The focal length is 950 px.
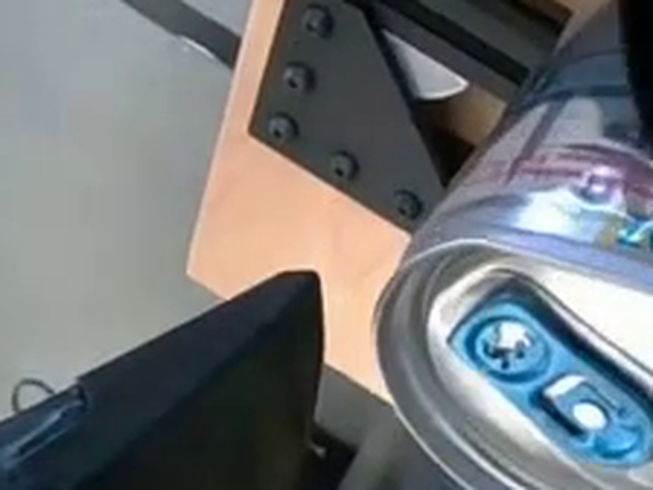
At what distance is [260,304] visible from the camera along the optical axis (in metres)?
0.10

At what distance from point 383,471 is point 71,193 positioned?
86.7 centimetres

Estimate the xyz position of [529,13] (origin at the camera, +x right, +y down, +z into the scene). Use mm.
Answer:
(48, -55, 215)

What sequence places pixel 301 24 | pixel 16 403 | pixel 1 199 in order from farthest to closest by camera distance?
pixel 16 403 > pixel 1 199 > pixel 301 24

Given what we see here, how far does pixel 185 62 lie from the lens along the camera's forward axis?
1601 millimetres

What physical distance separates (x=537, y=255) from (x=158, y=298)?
2075 mm

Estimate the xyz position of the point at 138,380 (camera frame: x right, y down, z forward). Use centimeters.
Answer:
(-1.5, 1.1, 8.3)

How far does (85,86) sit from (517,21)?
5.437ft

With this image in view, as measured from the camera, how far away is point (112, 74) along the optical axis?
1.73 meters

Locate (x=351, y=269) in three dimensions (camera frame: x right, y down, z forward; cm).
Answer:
(1.0, 0.8, 32.7)

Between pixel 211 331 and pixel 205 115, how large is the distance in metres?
1.60

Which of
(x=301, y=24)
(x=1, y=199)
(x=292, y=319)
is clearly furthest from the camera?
(x=1, y=199)

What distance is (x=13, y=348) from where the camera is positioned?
2.67 metres

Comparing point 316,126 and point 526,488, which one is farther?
point 316,126

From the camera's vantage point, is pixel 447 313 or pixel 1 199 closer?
pixel 447 313

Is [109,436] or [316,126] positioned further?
[316,126]

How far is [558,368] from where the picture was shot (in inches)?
4.01

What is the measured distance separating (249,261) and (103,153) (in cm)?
159.4

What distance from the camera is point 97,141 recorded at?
1.87m

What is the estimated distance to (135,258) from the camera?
2078 mm

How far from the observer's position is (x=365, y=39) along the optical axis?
0.745ft

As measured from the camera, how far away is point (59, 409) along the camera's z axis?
0.08 meters
